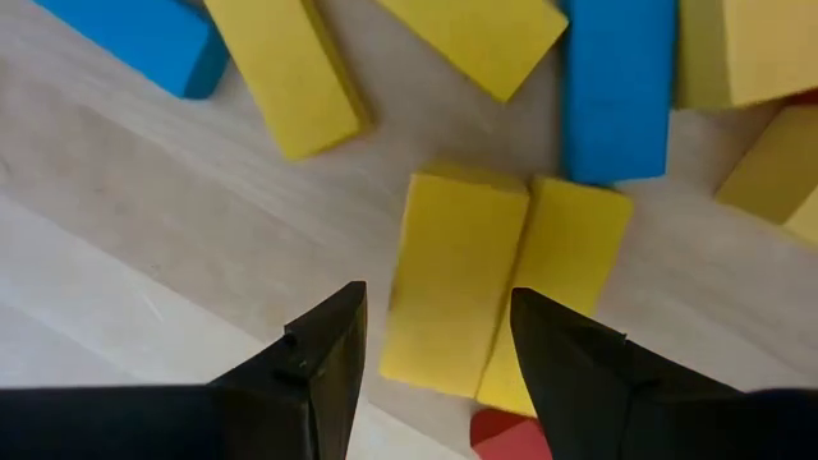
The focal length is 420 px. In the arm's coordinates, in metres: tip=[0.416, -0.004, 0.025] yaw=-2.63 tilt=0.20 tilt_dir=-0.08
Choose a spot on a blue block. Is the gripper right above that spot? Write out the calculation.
Blue block: at (620, 40)
Going straight down, the gripper lands at: (450, 306)
Offset right in the picture: about 0.039 m
Offset up in the picture: about 0.067 m
Picture right, in the arm's axes = (cos(yaw), sin(yaw)) = (cos(-2.63), sin(-2.63)) = (-0.872, -0.490)
Picture up, in the arm's axes = (-sin(yaw), cos(yaw)) = (0.490, -0.872)
Move = offset right * picture right + offset up * picture up = 0.039 * (-0.872, -0.490) + 0.067 * (0.490, -0.872) = (-0.001, -0.078) m
Goal = tip + move = (0.416, -0.004) + (-0.001, -0.078) = (0.415, -0.082) m
Length of the move = sqrt((-0.001)^2 + (-0.078)^2) = 0.078 m
Lined up (within 0.02 m)? 0.078 >= 0.02, so no
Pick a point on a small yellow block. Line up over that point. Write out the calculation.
Small yellow block: at (464, 216)
Going straight down, the gripper lands at: (450, 306)
Offset right in the picture: about 0.003 m
Offset up in the picture: about 0.024 m
Picture right, in the arm's axes = (cos(yaw), sin(yaw)) = (cos(-2.63), sin(-2.63)) = (-0.872, -0.490)
Picture up, in the arm's axes = (-sin(yaw), cos(yaw)) = (0.490, -0.872)
Move = offset right * picture right + offset up * picture up = 0.003 * (-0.872, -0.490) + 0.024 * (0.490, -0.872) = (0.009, -0.022) m
Goal = tip + move = (0.416, -0.004) + (0.009, -0.022) = (0.425, -0.026) m
Length of the move = sqrt(0.009^2 + (-0.022)^2) = 0.024 m
Lined up before the move (within 0.02 m)? 0.024 >= 0.02, so no
